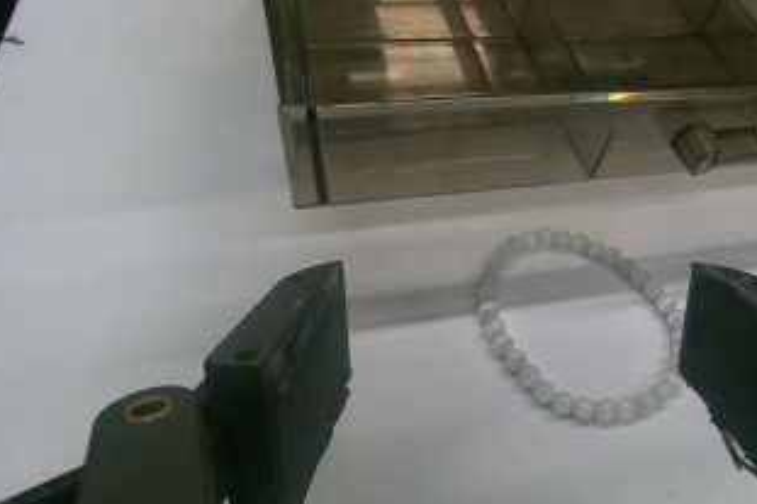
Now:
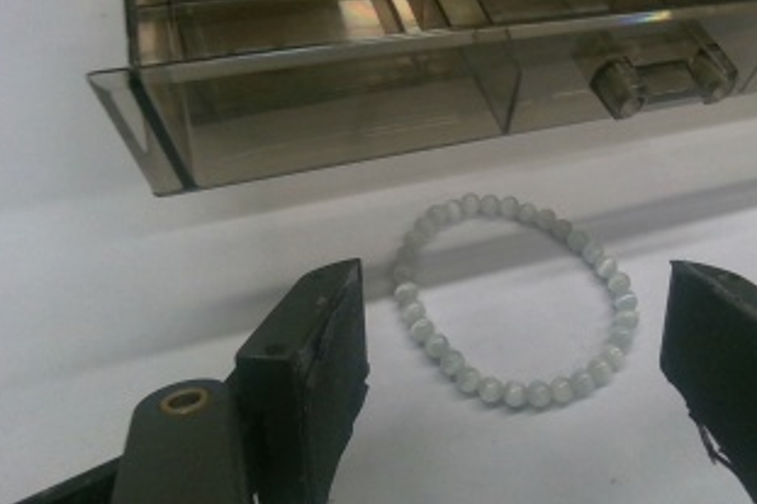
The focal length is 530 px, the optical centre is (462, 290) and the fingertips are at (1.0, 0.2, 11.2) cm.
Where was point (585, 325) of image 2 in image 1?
[646, 354]
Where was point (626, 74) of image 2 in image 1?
[705, 137]
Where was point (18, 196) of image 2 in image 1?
[149, 195]
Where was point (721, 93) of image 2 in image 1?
out of view
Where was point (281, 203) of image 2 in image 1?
[377, 222]
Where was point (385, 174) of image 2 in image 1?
[468, 204]
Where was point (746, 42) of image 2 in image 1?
out of view
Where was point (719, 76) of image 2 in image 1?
out of view
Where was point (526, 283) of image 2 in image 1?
[594, 312]
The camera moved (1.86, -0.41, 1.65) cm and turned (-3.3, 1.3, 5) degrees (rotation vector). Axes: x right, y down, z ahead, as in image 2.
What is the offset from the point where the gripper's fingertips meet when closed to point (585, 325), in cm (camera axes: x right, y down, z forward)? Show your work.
Same point in image 1: (646, 354)
Lens distortion: small
Without the rotation = (646, 354) rotated by (3.3, -1.3, -5) degrees = (635, 307)
Parallax in x = 635 - 585 = 50 px
Pixels from centre = 635 - 462 = 173 px
Depth = (focal length * move right - pixels from centre * move ahead) / parallax = (530 * 1.86 - 173 * 1.65) / 50 = (985.8 - 285.45) / 50 = 700.35 / 50 = 14.0 cm
Right of the camera = (x - centre x) * depth / focal length = (585 - 462) * 14.0 / 530 = 3.2 cm
Down from the camera = (y - centre y) * depth / focal length = (325 - 290) * 14.0 / 530 = 0.9 cm
From the fingertips = (right, down, depth) - fingertips = (3.2, 0.9, 14.0) - (1.0, 0.2, 11.2) = (2.2, 0.7, 2.8) cm
Between the fingers? no
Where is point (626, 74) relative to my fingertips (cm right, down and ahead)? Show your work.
Same point in image 1: (705, 137)
Lens distortion: small
Without the rotation = (705, 137) rotated by (3.3, -1.3, -5) degrees = (680, 85)
Parallax in x = 680 - 626 = 54 px
Pixels from centre = 680 - 462 = 218 px
Depth = (focal length * move right - pixels from centre * move ahead) / parallax = (530 * 1.86 - 218 * 1.65) / 54 = (985.8 - 359.7) / 54 = 626.1 / 54 = 11.6 cm
Right of the camera = (x - centre x) * depth / focal length = (626 - 462) * 11.6 / 530 = 3.6 cm
Down from the camera = (y - centre y) * depth / focal length = (74 - 290) * 11.6 / 530 = -4.7 cm
From the fingertips = (right, down, depth) - fingertips = (3.6, -4.7, 11.6) - (1.0, 0.2, 11.2) = (2.6, -4.9, 0.4) cm
Between the fingers? no
